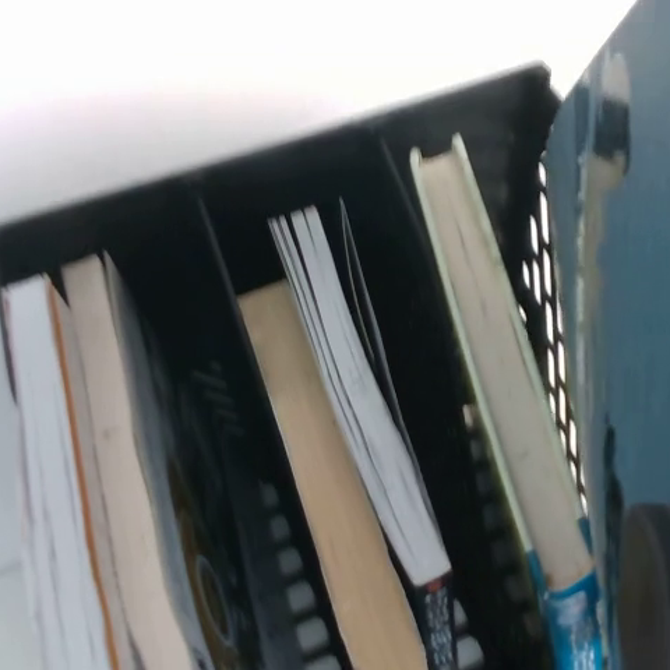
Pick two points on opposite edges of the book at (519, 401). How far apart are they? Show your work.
Physical span ≈ 2.5 cm
Endpoints: (478, 415), (543, 394)
Apparent span = √((543 - 478)² + (415 - 394)²) = 68 px
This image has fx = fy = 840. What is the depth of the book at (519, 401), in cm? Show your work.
Depth = focal length · physical span / apparent span = 840 · 2.5 / 68 = 30.9 cm
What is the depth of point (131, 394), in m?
0.307
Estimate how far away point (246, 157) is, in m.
0.329
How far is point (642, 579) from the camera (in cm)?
9.3
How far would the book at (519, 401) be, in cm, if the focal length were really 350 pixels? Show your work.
Depth = focal length · physical span / apparent span = 350 · 2.5 / 68 = 12.9 cm
